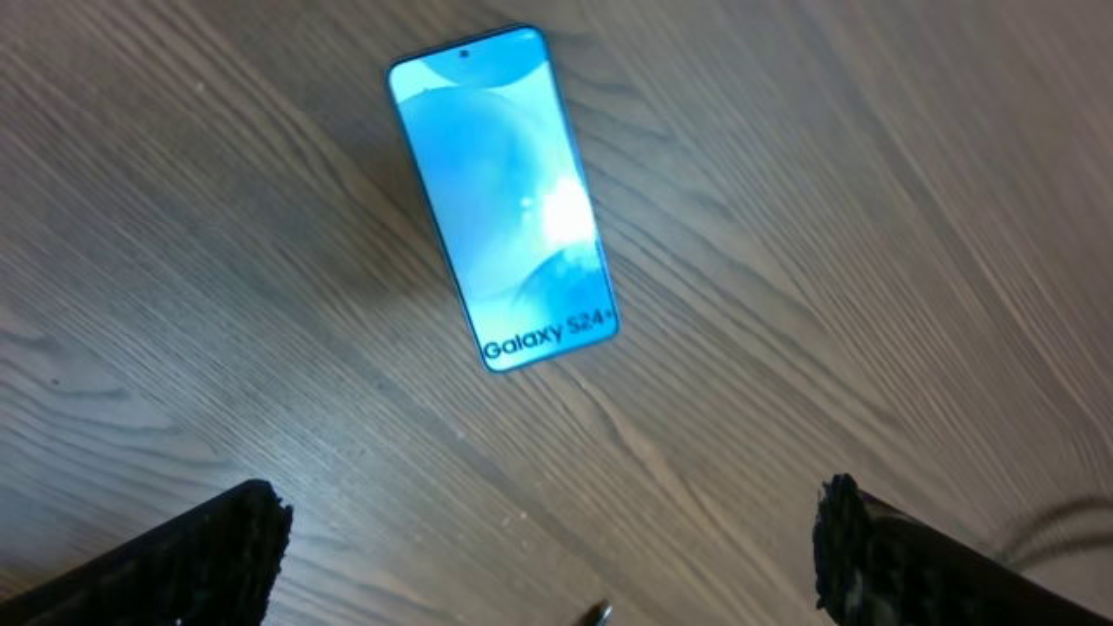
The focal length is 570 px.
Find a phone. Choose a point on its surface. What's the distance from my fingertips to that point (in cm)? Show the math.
Where the fingertips would meet: at (552, 514), depth ≈ 9.5 cm
Phone: at (473, 87), depth ≈ 25.7 cm
Forward = object depth - fingertip depth = 25.7 - 9.5 = 16.2 cm
Right of the fingertips ≈ -3.7 cm
Down from the fingertips ≈ -13.7 cm
Distance = sqrt(forward^2 + right^2 + down^2) = sqrt(16.2^2 + (-3.7)^2 + (-13.7)^2) = 21.5 cm
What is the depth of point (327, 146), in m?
0.263
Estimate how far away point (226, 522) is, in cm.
8.1
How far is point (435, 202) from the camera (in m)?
0.269
